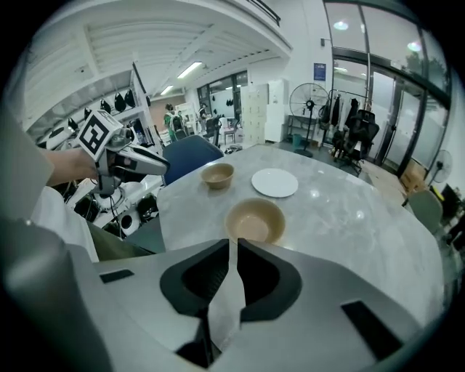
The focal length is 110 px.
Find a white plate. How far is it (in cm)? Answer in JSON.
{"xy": [275, 182], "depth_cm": 35.1}
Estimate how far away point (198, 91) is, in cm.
430.4
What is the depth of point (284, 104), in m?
2.315
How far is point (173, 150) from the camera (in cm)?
63.9
